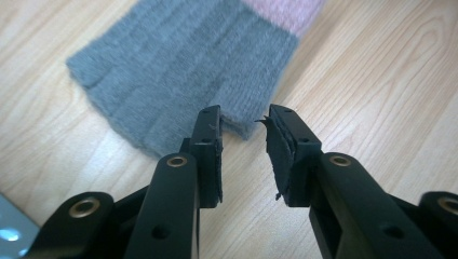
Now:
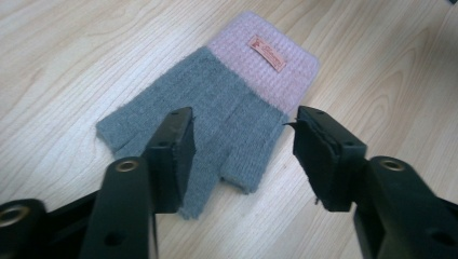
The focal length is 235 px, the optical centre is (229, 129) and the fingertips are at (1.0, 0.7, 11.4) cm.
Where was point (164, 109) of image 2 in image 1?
[142, 39]
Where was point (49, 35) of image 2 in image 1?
out of view
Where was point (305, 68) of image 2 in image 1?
out of view
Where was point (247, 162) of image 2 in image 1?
[243, 96]
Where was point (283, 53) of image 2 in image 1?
out of view
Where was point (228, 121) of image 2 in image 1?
[218, 47]
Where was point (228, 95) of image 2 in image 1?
[216, 13]
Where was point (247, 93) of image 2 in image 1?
[242, 10]
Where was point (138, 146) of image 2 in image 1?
[112, 82]
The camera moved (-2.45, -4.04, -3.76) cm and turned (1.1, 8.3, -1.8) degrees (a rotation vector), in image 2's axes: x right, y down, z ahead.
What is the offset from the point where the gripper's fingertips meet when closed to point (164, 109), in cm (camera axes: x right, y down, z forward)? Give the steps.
Match in image 1: (142, 39)
Lens distortion: small
Corrected for the turn = (142, 39) rotated by (-1.1, -8.3, 1.8) degrees = (105, 35)
Parallax in y = 35 − 109 = -74 px
Pixels from centre = 35 − 129 = -94 px
Depth = (focal length × move down − pixels from centre × move ahead) / parallax = (235 × (-4.04) − (-94) × (-3.76)) / (-74) = (-949.4 − 353.44) / (-74) = -1302.84 / (-74) = 17.6 cm
Right of the camera = (x − centre x) × depth / focal length = (164 − 229) × 17.6 / 235 = -4.9 cm
Down from the camera = (y − centre y) × depth / focal length = (109 − 129) × 17.6 / 235 = -1.5 cm
From the fingertips = (right, down, depth) − fingertips = (-4.9, -1.5, 17.6) − (1.0, 0.7, 11.4) = (-5.9, -2.2, 6.2) cm
If I closed now, would that point be between the fingertips? no
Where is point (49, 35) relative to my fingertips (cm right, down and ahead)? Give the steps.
Match in image 1: out of view, so can't triangulate
Depth ≈ 18.9 cm
Right of the camera ≈ -14.6 cm
Down from the camera ≈ -7.7 cm
From the fingertips = (right, down, depth) − fingertips = (-14.6, -7.7, 18.9) − (1.0, 0.7, 11.4) = (-15.6, -8.4, 7.5) cm
If I closed now, would that point be between the fingertips? no
